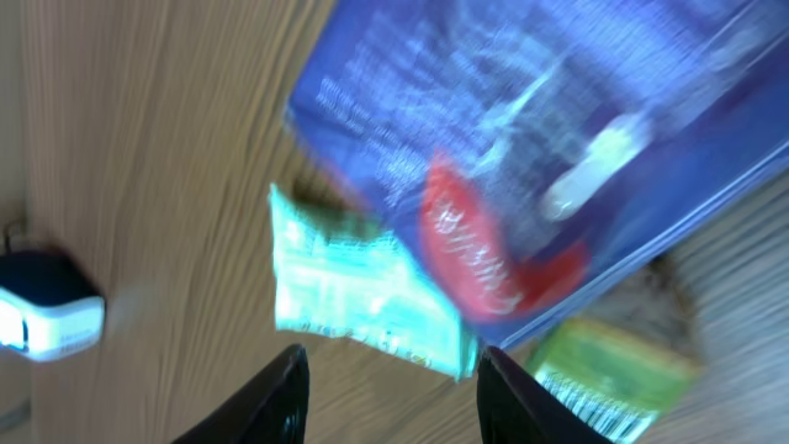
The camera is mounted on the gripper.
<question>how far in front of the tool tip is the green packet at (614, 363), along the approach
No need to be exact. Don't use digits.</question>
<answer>two centimetres</answer>
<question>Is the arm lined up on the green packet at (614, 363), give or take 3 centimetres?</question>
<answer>no</answer>
